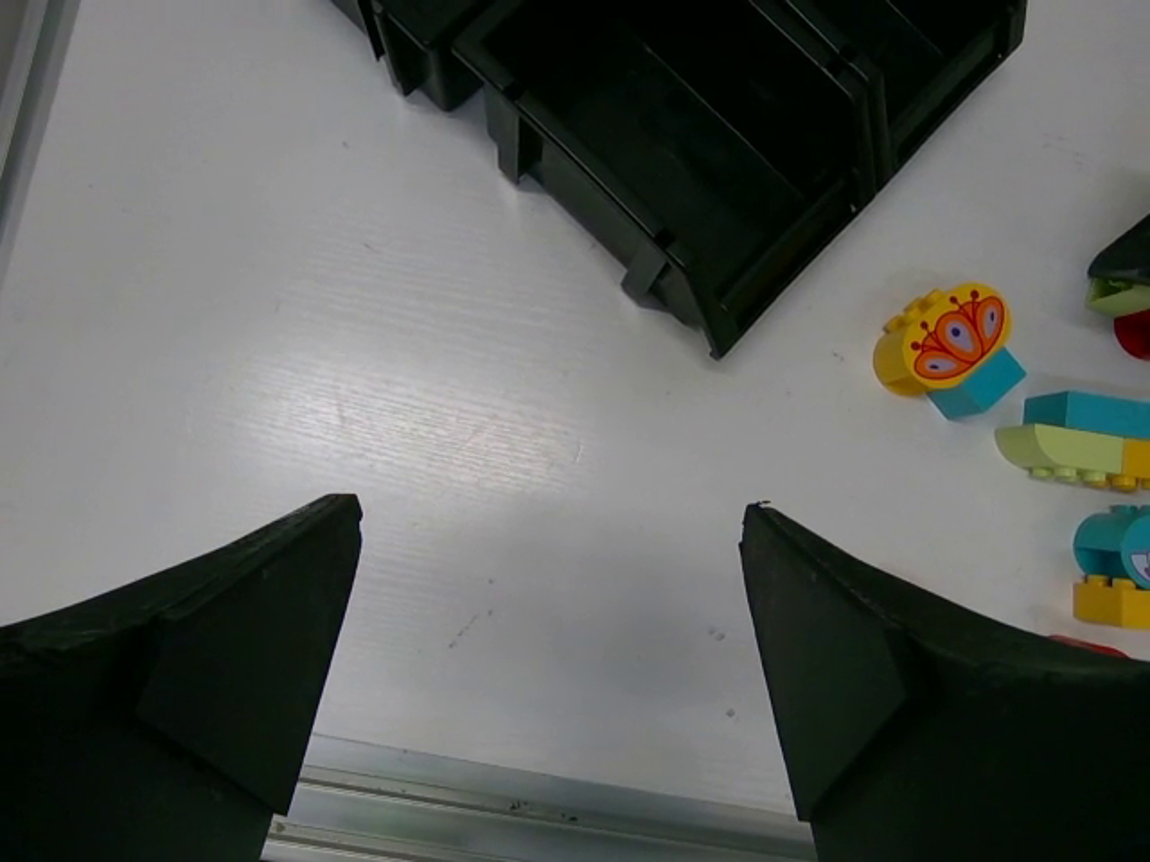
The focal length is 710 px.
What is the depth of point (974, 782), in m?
0.063
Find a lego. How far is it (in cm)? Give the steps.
Location: (1071, 457)
Opposite edges: (1064, 480), (1071, 429)
Span in pixels = sqrt((1071 - 1064)^2 + (480 - 429)^2) = 51 px
Actual span ≈ 2.7 cm
Distance = focal length * actual span / span in pixels = 710 * 2.7 / 51 = 37.6 cm
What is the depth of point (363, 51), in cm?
37.4
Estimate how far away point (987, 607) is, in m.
0.372
